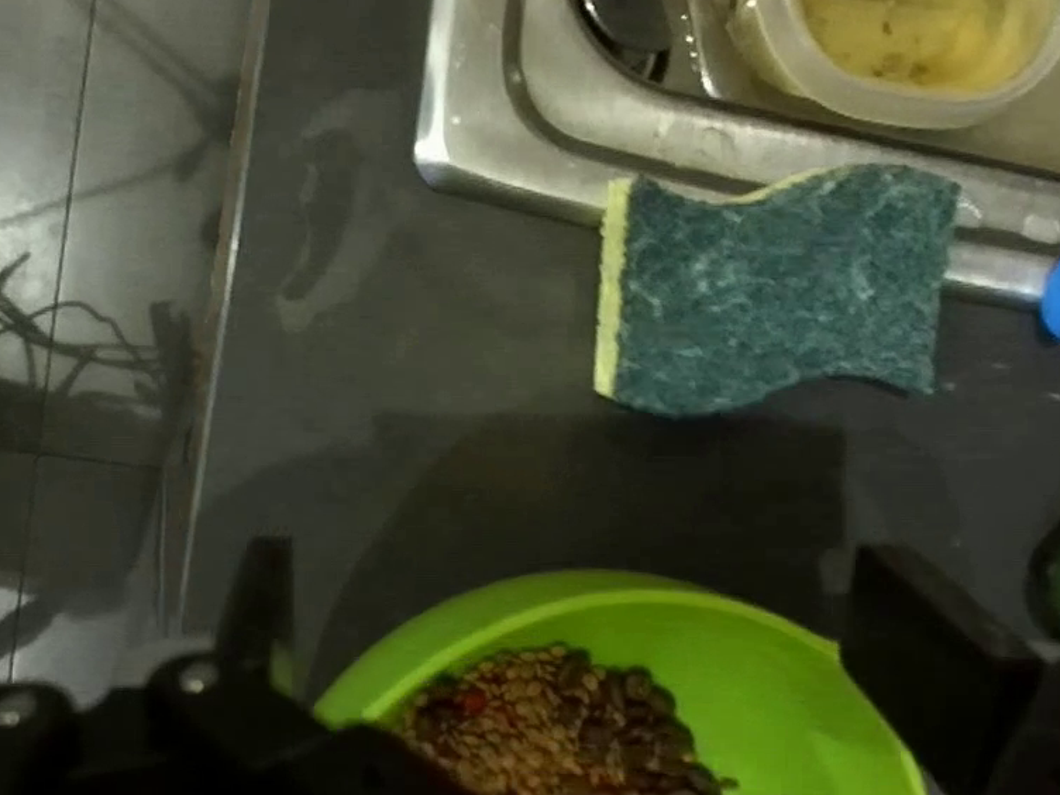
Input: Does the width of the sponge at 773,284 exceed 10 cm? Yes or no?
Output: No
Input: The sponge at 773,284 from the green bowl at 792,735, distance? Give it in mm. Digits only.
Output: 134
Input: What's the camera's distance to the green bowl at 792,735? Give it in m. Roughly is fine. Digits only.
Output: 0.30
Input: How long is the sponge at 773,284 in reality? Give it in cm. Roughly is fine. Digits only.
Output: 11
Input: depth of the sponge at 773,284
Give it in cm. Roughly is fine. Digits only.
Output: 31
